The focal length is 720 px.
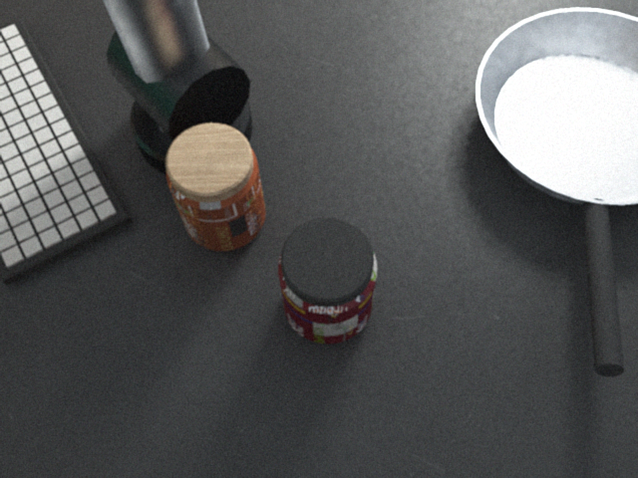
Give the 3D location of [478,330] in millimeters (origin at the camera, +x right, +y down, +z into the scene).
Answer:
(145, 83, 655)

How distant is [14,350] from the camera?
2.146ft

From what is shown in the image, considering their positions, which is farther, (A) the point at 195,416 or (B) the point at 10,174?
(B) the point at 10,174

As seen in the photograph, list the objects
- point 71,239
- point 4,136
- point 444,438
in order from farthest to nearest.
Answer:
point 4,136 > point 71,239 > point 444,438

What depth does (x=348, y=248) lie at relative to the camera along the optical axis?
0.58 metres

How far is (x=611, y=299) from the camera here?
0.60 m

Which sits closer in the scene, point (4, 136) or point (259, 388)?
point (259, 388)

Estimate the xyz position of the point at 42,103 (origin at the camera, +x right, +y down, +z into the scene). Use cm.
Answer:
(-29.1, -14.3, 75.8)

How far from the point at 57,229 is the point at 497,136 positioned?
0.45m

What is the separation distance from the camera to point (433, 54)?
0.80 m

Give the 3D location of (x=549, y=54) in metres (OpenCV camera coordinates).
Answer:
(0.253, -0.202, 0.789)

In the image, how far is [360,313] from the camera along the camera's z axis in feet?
1.99

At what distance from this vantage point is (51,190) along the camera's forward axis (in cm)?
71.2

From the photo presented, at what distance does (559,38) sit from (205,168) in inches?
16.76

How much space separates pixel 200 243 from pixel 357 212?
156mm

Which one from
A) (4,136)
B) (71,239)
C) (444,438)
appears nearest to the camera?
(444,438)

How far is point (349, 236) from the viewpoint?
58.7 cm

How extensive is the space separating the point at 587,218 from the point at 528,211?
65mm

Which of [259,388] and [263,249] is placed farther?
[263,249]

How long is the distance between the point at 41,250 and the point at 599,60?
24.19 inches

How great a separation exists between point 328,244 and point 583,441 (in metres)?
0.27

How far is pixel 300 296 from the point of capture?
22.46 inches

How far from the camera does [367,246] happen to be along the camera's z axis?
58.2 centimetres
